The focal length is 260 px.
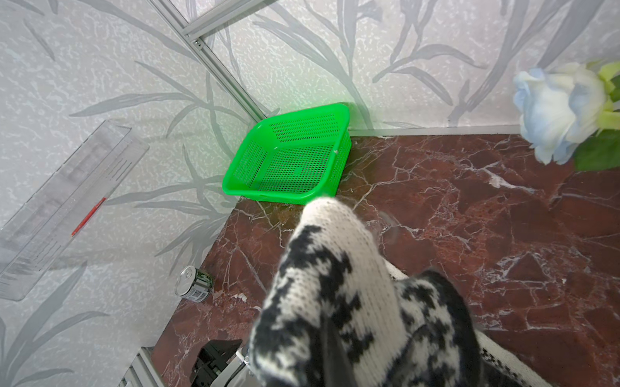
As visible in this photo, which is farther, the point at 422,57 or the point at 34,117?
the point at 34,117

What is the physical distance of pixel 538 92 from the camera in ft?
0.62

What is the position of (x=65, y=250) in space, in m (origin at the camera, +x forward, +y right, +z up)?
(0.595, -0.555, -0.120)

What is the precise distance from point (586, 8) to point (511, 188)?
244mm

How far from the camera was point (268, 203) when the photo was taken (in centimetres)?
75.9

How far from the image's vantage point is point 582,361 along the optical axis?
1.031 feet

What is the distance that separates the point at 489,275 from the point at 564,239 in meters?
0.11

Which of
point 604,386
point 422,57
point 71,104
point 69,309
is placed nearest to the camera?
point 604,386

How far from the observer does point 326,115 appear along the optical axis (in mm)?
689

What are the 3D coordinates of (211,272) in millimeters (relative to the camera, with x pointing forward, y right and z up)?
(741, -276, -206)

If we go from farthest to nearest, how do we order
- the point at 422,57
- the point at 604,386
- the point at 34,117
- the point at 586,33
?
1. the point at 34,117
2. the point at 422,57
3. the point at 586,33
4. the point at 604,386

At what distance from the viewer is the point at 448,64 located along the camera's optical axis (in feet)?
1.56

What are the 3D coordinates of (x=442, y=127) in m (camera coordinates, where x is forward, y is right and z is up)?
(0.582, 0.297, 0.141)

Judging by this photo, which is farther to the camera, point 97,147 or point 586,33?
point 97,147

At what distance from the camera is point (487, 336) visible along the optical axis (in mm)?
368

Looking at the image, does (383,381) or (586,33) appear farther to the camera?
(586,33)

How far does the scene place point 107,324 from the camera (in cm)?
67.3

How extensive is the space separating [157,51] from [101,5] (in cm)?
13.2

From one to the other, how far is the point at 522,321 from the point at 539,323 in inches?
0.69

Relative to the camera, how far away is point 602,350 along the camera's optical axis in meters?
0.31

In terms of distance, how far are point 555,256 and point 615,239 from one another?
0.218 feet

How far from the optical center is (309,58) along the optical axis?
0.61m

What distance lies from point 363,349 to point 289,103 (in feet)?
2.51
